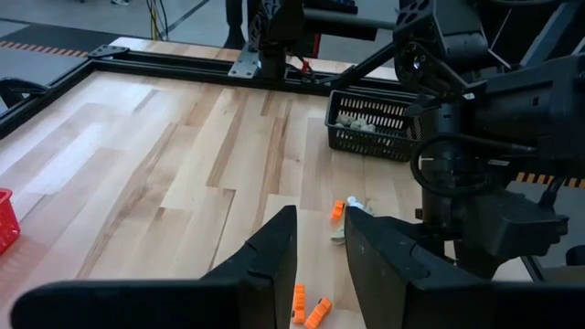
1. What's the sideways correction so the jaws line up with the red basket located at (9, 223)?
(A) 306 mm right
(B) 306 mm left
(B) 306 mm left
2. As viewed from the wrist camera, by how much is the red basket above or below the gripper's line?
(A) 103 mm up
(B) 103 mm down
(B) 103 mm down
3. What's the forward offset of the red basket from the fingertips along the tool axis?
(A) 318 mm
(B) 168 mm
(B) 168 mm
